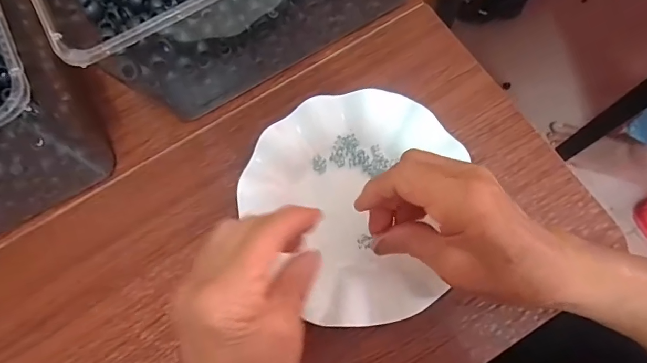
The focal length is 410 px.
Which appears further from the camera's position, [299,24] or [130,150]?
[130,150]

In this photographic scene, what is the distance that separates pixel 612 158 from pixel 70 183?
3.133 feet

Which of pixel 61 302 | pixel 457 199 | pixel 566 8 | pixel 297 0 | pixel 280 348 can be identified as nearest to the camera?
pixel 280 348

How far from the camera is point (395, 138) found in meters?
0.348

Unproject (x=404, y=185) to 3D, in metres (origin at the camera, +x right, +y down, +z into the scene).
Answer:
(0.046, 0.003, 0.232)

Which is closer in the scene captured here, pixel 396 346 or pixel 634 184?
pixel 396 346

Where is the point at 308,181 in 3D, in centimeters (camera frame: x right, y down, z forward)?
(-1.3, 0.0, 34.8)

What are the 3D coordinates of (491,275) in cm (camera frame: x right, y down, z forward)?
(9.0, 5.1, 22.1)

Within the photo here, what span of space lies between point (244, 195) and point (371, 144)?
0.115m

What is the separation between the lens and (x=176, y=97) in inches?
13.13

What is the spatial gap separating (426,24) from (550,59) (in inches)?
29.98

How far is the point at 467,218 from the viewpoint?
0.217m

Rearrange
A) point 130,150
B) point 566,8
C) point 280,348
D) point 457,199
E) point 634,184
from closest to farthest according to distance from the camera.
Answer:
point 280,348 → point 457,199 → point 130,150 → point 634,184 → point 566,8

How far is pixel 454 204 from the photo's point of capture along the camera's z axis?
0.219 metres

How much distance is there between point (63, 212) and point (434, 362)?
32.6 cm

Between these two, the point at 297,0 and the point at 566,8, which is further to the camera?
the point at 566,8

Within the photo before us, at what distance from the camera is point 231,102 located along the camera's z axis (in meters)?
0.378

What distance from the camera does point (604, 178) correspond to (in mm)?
892

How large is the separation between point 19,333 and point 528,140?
44.9 cm

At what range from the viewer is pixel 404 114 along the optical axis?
34.4cm

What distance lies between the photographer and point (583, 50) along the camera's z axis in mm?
1142

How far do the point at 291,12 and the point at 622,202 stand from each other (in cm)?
91.2

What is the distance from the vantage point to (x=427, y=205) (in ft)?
0.741
